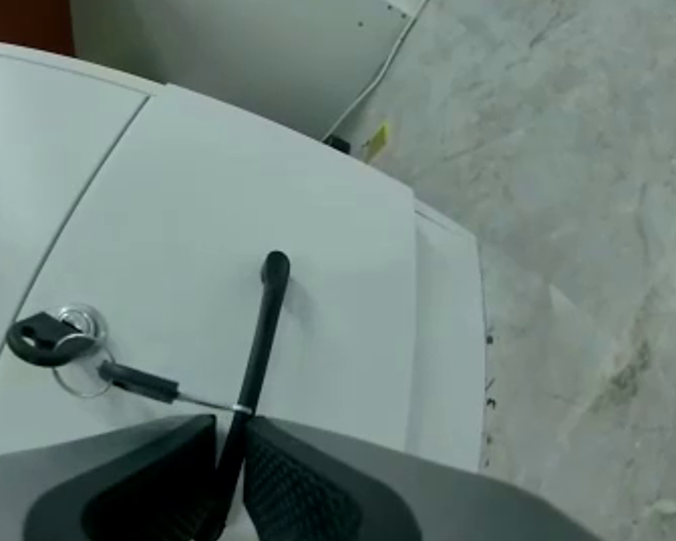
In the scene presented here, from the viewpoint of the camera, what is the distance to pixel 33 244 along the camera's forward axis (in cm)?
8.9

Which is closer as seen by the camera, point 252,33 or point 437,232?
point 437,232

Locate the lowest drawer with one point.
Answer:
(341, 262)

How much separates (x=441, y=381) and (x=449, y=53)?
16.82 inches

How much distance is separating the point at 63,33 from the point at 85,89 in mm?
693

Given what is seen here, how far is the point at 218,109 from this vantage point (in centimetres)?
16.8

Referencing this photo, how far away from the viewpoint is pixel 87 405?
8.8 cm

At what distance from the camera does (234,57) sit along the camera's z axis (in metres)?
0.566

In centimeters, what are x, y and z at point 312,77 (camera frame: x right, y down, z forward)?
(-3.2, -42.8, 62.0)

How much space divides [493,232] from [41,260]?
1.020 ft

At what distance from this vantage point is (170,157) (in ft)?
0.461

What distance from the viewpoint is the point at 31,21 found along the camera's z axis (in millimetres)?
286

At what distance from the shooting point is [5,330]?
73mm

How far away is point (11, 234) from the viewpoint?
0.083m

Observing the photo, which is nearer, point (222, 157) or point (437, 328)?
point (222, 157)

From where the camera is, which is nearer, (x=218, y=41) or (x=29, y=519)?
(x=29, y=519)

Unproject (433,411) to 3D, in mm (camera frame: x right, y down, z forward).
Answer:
(63, 85, 187)

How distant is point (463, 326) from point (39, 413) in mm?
255
